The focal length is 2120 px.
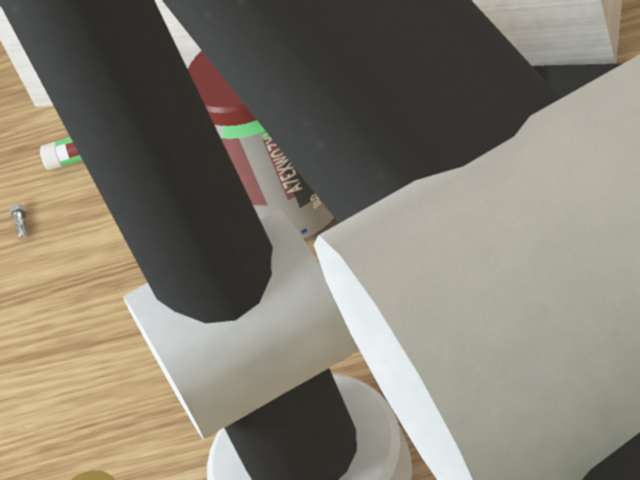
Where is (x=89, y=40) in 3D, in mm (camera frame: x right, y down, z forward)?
(-97, -84, 892)

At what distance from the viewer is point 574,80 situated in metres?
1.26

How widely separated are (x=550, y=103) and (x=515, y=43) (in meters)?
0.78

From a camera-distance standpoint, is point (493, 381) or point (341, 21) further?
point (341, 21)

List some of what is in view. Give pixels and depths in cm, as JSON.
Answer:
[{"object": "bolt", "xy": [18, 218], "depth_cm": 131.0}]

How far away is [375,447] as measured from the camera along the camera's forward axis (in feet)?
3.58

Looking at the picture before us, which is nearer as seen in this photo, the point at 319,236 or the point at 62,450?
the point at 319,236

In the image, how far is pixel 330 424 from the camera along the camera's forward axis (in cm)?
106.1

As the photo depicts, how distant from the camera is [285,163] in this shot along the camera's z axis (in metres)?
1.19

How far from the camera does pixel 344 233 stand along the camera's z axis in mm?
474

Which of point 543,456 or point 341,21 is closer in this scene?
point 543,456

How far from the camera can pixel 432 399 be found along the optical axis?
447 mm

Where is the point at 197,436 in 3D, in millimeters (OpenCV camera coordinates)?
(-68, 109, 1173)

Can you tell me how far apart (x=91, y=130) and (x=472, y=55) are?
0.45m

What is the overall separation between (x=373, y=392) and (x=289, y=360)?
13.0 cm

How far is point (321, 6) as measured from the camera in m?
0.51

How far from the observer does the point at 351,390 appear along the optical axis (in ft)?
3.68

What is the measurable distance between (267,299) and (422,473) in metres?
0.18
